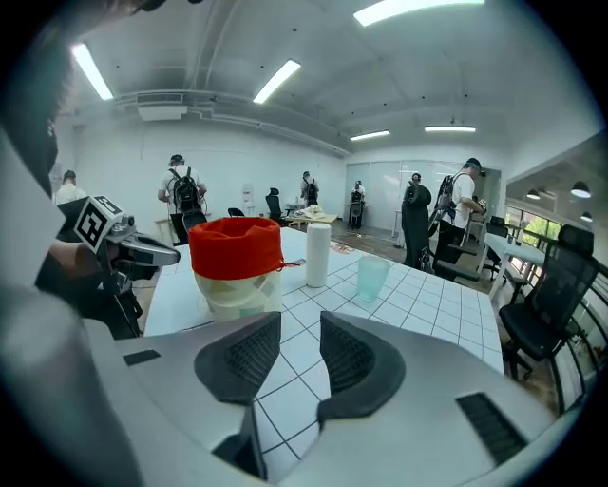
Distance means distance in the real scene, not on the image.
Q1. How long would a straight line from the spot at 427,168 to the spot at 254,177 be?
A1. Roughly 5.03 metres.

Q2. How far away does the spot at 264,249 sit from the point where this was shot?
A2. Roughly 0.23 metres.

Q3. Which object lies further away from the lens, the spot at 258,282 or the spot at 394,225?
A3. The spot at 394,225.

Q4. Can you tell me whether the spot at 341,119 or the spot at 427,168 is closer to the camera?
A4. The spot at 427,168.

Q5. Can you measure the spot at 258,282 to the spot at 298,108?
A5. Roughly 5.08 metres.

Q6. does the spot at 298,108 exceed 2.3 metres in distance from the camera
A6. Yes.

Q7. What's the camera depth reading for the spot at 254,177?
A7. Roughly 3.52 metres.

